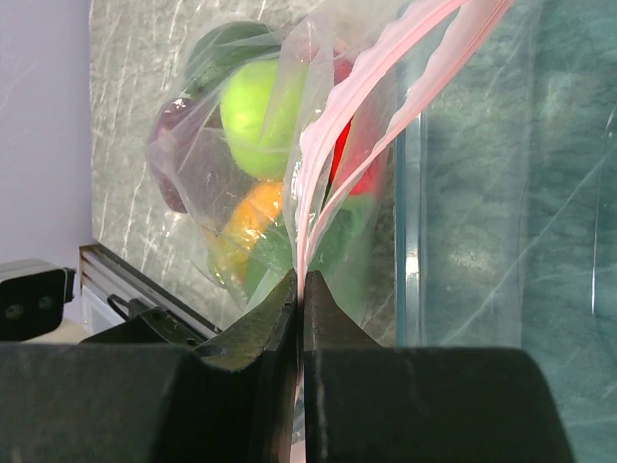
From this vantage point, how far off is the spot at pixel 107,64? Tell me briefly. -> It's 55.0 centimeters away.
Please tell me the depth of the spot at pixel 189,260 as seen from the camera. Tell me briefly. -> The camera is 47.1 centimeters from the spot at pixel 189,260.
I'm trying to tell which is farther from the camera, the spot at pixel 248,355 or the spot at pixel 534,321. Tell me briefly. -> Farther: the spot at pixel 534,321
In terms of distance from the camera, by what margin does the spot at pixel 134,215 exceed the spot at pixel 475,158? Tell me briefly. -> by 31.2 centimeters
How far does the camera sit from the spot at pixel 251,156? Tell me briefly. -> Roughly 23.9 centimeters from the viewpoint.
